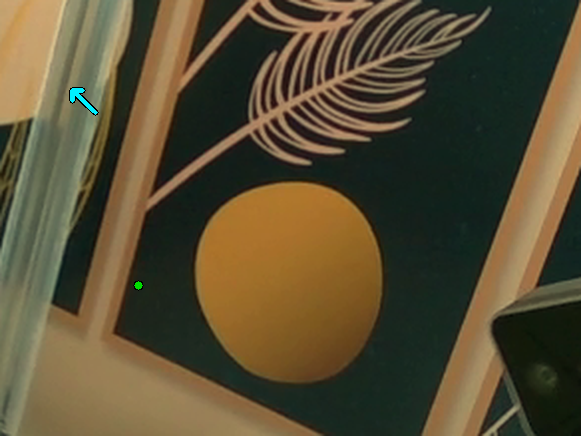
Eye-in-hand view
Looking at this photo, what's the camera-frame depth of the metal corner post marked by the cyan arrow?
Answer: The metal corner post marked by the cyan arrow sits 737 millimetres from the camera.
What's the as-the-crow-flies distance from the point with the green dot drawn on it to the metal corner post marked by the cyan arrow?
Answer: From the point with the green dot drawn on it to the metal corner post marked by the cyan arrow it is 192 millimetres.
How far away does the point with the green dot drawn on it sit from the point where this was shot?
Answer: Measured from the camera, the point with the green dot drawn on it is 750 millimetres away.
